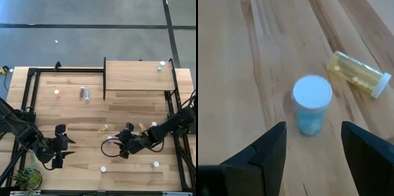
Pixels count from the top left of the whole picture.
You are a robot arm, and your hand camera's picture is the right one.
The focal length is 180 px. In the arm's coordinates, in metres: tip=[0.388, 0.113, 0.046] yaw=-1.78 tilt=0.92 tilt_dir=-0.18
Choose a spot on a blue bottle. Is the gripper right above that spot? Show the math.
Blue bottle: at (311, 111)
Where the gripper would land: (315, 152)
Offset right in the image: about -0.003 m
Offset up in the image: about 0.011 m
Image right, in the arm's axes = (cos(yaw), sin(yaw)) = (cos(-1.78), sin(-1.78)) = (-0.208, -0.978)
Image up, in the arm's axes = (-sin(yaw), cos(yaw)) = (0.978, -0.208)
Move = offset right * image right + offset up * image up = -0.003 * (-0.208, -0.978) + 0.011 * (0.978, -0.208) = (0.011, 0.001) m
New position = tip + move = (0.388, 0.113) + (0.011, 0.001) = (0.399, 0.114) m
Length of the move = sqrt(0.011^2 + 0.001^2) = 0.011 m
Lined up (within 0.02 m)? 0.011 < 0.02, so yes
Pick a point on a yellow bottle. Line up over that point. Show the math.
Yellow bottle: at (359, 73)
Where the gripper would land: (315, 152)
Offset right in the image: about 0.050 m
Offset up in the image: about 0.078 m
Image right, in the arm's axes = (cos(yaw), sin(yaw)) = (cos(-1.78), sin(-1.78)) = (-0.208, -0.978)
Image up, in the arm's axes = (-sin(yaw), cos(yaw)) = (0.978, -0.208)
Move = offset right * image right + offset up * image up = 0.050 * (-0.208, -0.978) + 0.078 * (0.978, -0.208) = (0.066, -0.065) m
New position = tip + move = (0.388, 0.113) + (0.066, -0.065) = (0.454, 0.048) m
Length of the move = sqrt(0.066^2 + (-0.065)^2) = 0.093 m
Lined up before moving (within 0.02 m)? 0.093 >= 0.02, so no
